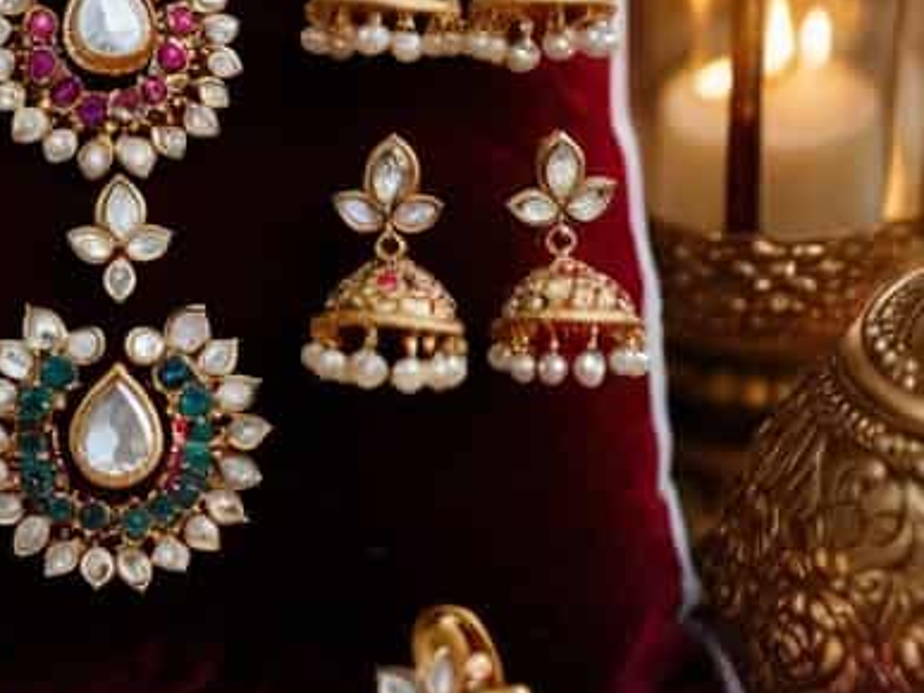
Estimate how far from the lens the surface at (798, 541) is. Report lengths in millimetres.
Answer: Roughly 818 mm.
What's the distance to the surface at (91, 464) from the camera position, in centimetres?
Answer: Looks like 81.8 cm.
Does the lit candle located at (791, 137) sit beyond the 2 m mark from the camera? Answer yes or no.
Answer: No.
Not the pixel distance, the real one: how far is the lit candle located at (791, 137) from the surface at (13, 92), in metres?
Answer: Straight line: 0.175 m.
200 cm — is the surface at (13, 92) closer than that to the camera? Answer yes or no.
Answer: Yes.
